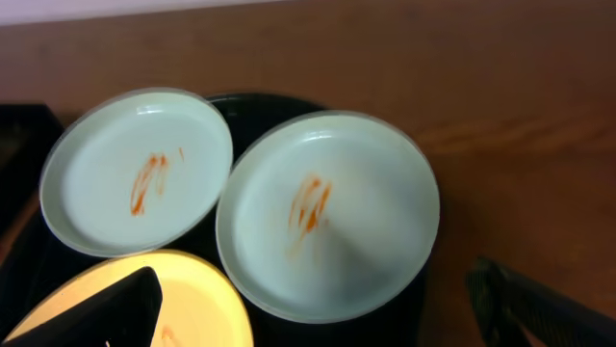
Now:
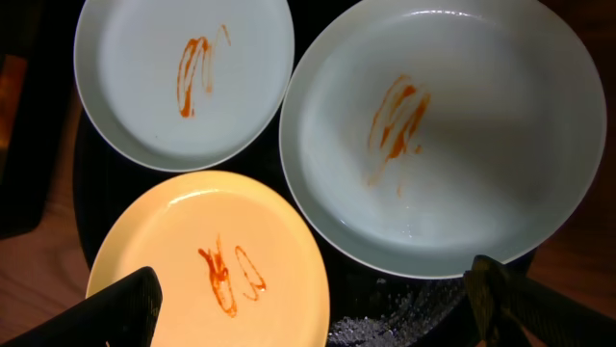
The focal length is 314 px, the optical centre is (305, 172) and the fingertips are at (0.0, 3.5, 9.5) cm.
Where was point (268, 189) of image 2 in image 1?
[202, 263]
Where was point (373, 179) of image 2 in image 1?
[295, 250]
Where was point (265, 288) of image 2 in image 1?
out of view
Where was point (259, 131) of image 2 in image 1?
[197, 221]
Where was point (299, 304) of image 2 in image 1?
out of view
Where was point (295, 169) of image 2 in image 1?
[228, 248]
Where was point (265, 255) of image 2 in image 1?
[193, 333]
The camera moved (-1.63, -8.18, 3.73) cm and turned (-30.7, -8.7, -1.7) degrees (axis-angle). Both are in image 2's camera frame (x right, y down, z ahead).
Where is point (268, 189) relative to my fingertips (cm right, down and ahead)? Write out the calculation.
In image 1: (202, 263)
Lens distortion: small
Corrected for the turn = (202, 263) rotated by (30.7, 8.7, 1.7) degrees = (254, 88)
Disparity in y = 88 - 189 = -101 px
Pixels from centre = 88 - 172 = -84 px
Depth = (focal length * move down - pixels from centre * move ahead) / disparity = (314 * (-8.18) - (-84) * 3.73) / (-101) = (-2568.52 - (-313.32)) / (-101) = -2255.2 / (-101) = 22.3 cm
Right of the camera = (x - centre x) * depth / focal length = (268 - 305) * 22.3 / 314 = -2.6 cm
Down from the camera = (y - centre y) * depth / focal length = (189 - 172) * 22.3 / 314 = 1.2 cm
Offset = (right, down, depth) - fingertips = (-2.6, 1.2, 22.3) - (0.0, 3.5, 9.5) = (-2.6, -2.3, 12.8) cm
Between the fingers? no
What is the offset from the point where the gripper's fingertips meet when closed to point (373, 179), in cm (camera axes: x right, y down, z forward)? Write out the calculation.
In image 1: (295, 250)
Lens distortion: small
Corrected for the turn = (295, 250) rotated by (30.7, 8.7, 1.7) degrees = (344, 78)
Disparity in y = 78 - 179 = -101 px
Pixels from centre = 78 - 172 = -94 px
Depth = (focal length * move down - pixels from centre * move ahead) / disparity = (314 * (-8.18) - (-94) * 3.73) / (-101) = (-2568.52 - (-350.62)) / (-101) = -2217.9 / (-101) = 22.0 cm
Right of the camera = (x - centre x) * depth / focal length = (373 - 305) * 22.0 / 314 = 4.8 cm
Down from the camera = (y - centre y) * depth / focal length = (179 - 172) * 22.0 / 314 = 0.5 cm
Offset = (right, down, depth) - fingertips = (4.8, 0.5, 22.0) - (0.0, 3.5, 9.5) = (4.8, -3.0, 12.5) cm
Between the fingers? no
